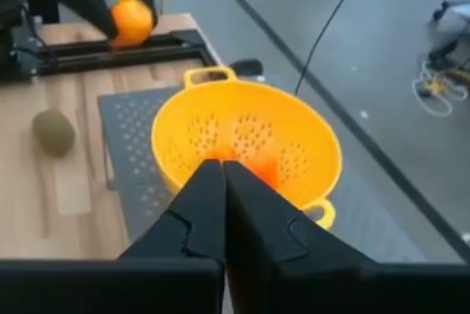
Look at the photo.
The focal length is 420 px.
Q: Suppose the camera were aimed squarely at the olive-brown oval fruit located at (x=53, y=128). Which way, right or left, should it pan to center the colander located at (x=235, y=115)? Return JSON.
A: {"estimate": "right"}
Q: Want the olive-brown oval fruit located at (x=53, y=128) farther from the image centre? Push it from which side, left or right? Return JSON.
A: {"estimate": "right"}
